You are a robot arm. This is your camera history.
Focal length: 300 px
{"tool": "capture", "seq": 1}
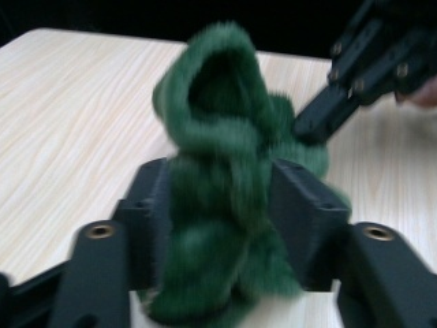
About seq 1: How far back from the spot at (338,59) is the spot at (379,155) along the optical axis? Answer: 5.7 cm.
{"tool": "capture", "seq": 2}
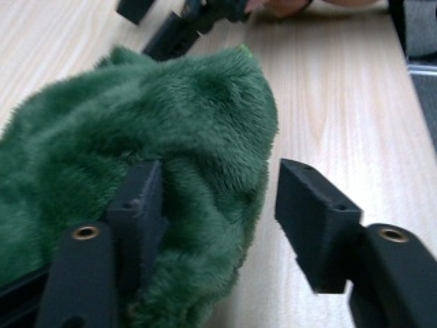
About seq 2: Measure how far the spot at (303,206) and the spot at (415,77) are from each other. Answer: 147.2 cm.
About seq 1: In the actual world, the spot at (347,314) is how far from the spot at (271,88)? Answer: 30.3 cm.
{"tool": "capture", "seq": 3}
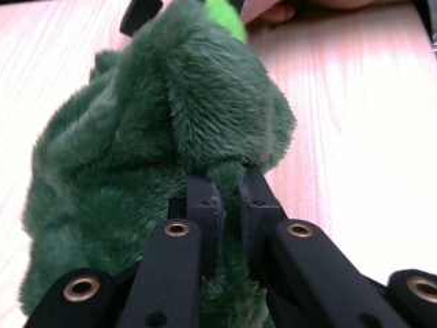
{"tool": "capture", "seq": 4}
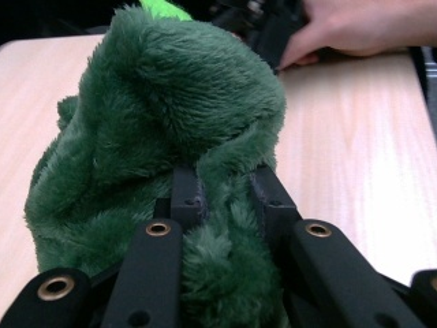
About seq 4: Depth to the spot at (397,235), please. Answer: 22.1 cm.
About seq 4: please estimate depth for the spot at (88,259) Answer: 9.3 cm.
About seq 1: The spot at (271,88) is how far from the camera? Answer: 34.6 cm.
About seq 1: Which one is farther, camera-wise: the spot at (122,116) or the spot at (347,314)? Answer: The spot at (122,116).
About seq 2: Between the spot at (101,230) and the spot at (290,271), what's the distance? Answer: 10.9 cm.
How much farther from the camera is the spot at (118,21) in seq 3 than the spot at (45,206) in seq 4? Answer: 19.2 cm.
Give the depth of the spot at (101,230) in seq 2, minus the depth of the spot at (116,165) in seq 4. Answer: -3.1 cm.
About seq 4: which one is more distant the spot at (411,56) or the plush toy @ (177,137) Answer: The spot at (411,56).
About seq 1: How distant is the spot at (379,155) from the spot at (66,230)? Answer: 27.2 cm.
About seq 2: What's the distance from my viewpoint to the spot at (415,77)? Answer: 127.8 cm.
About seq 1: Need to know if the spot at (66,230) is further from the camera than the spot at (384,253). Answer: Yes.
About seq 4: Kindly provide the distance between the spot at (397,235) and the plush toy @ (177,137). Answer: 19.8 cm.
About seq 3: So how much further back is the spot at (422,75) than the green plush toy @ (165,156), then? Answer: 11.1 cm.
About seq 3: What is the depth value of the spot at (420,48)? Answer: 22.2 cm.
